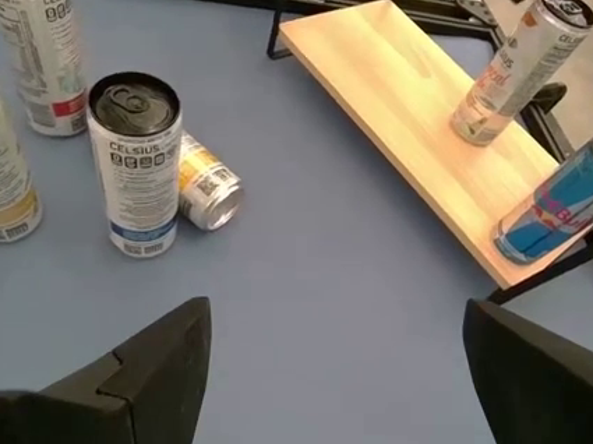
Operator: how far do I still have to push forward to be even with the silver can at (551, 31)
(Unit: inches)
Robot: Something like 12.7 in.
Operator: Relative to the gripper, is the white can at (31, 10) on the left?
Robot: Yes.
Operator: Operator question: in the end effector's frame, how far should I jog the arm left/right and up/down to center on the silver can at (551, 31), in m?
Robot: It's 0.200 m right and 0.090 m up.
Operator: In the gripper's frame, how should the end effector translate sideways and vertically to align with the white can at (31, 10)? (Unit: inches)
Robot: It's 8.0 in left and 3.9 in up.
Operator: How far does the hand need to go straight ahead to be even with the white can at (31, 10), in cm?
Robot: 26.0 cm in the pointing direction.
